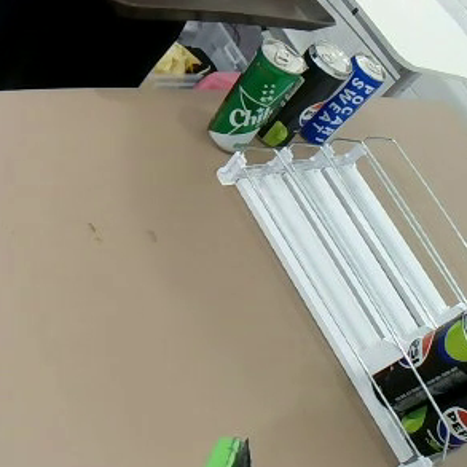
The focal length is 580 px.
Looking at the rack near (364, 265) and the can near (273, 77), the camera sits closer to the can.
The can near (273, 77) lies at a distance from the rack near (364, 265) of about 9.5 in.
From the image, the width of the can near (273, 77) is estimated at 1.9 in.
